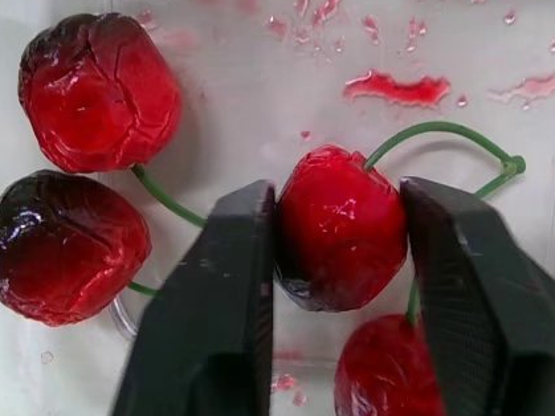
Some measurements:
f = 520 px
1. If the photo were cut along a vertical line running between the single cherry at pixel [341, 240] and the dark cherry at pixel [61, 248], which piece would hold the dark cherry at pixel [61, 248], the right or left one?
left
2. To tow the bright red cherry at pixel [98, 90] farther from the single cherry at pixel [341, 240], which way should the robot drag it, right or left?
left
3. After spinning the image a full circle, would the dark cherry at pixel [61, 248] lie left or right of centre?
left
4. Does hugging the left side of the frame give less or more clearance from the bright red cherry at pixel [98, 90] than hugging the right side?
less
